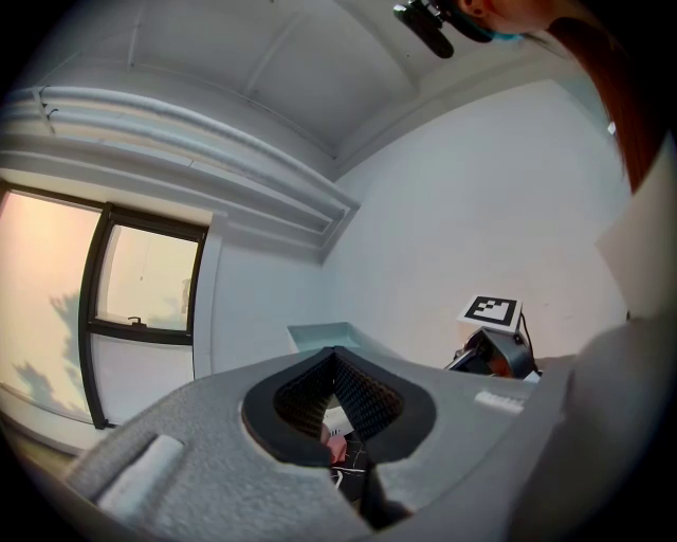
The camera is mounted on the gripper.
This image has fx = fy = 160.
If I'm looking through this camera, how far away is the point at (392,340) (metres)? 0.956 m
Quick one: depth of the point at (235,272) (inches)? 41.2 in
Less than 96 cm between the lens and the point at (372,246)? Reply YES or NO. NO
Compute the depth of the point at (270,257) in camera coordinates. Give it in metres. 1.267 m
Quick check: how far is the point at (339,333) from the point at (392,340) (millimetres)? 750 mm
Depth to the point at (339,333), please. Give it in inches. 14.6 in
